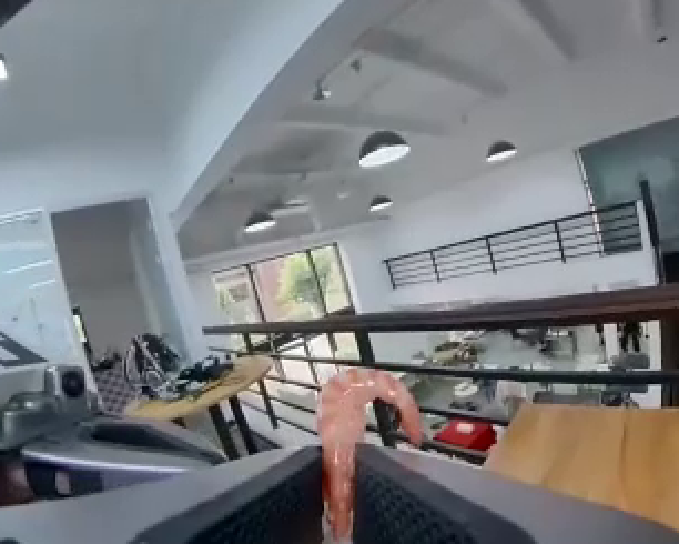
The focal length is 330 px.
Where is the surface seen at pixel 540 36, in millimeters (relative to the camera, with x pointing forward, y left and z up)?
(3618, -2686, 3196)

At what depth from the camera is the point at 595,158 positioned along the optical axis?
466.5 cm

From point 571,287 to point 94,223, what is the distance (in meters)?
6.895

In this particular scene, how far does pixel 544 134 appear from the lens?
4975 mm

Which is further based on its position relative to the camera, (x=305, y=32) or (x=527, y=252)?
(x=527, y=252)

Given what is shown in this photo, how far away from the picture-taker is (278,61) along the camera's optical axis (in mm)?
1311

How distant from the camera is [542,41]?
372.4 cm

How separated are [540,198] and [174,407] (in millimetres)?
6209

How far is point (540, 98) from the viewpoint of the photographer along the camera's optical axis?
481.9 centimetres

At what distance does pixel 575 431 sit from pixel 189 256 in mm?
5556

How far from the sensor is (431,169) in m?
6.675

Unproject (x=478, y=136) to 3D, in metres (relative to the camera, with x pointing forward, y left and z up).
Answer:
(5.814, -2.587, 2.552)

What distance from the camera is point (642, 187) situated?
4.108 m

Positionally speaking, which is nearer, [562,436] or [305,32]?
[562,436]

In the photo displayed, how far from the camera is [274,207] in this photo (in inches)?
221.32

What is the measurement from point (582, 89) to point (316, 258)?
19.972 feet

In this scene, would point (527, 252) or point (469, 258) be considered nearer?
point (527, 252)

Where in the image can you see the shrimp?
(351, 409)
